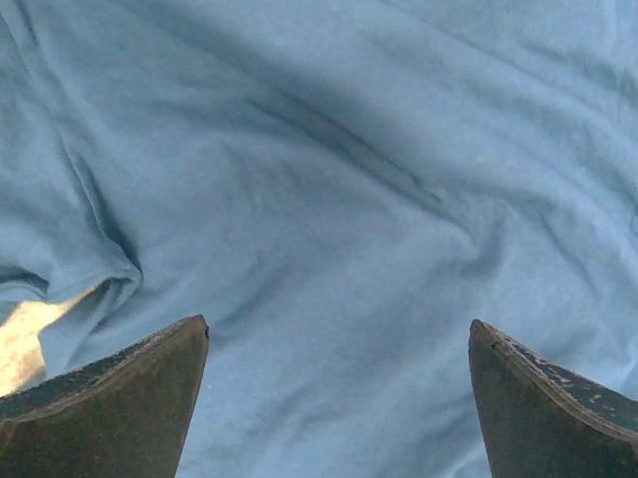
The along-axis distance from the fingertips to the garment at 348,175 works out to 12 cm.
